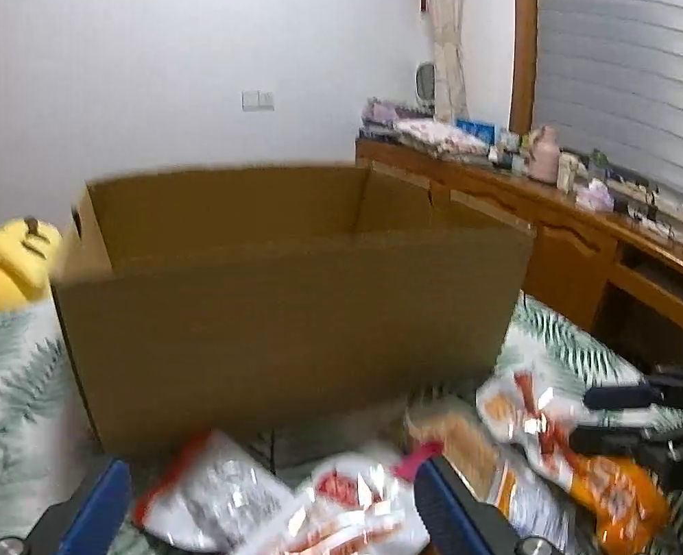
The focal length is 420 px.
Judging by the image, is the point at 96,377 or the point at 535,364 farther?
the point at 535,364

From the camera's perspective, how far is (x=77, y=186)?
5.391 ft

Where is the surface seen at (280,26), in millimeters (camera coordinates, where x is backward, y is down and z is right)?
(-1859, -1297, -247)

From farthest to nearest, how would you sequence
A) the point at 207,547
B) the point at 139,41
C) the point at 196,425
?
the point at 139,41, the point at 196,425, the point at 207,547

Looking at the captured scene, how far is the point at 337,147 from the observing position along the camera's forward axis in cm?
232.0

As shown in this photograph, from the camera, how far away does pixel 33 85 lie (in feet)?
4.401

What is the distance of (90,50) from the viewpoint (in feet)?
4.693

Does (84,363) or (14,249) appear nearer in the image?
(84,363)

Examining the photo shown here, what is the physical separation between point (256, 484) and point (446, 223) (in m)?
0.275

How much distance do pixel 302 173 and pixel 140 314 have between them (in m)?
0.297

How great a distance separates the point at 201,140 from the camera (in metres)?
1.906

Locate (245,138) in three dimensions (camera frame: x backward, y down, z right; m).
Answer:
(-2.021, -0.720, -0.457)

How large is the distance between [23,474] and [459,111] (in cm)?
228.7

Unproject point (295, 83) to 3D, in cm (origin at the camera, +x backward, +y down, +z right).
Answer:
(-203.6, -102.3, -20.0)

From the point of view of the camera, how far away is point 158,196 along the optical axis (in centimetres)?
36.9

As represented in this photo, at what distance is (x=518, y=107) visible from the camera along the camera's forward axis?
1831 mm

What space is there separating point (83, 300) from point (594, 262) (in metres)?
1.483

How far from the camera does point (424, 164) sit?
1919 mm

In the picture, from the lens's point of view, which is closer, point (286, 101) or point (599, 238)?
point (599, 238)

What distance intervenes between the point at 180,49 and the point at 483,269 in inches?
76.09

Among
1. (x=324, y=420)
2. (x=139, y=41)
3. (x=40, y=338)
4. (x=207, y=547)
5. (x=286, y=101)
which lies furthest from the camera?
(x=286, y=101)

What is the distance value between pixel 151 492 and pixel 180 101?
1.959m

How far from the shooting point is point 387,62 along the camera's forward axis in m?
2.242
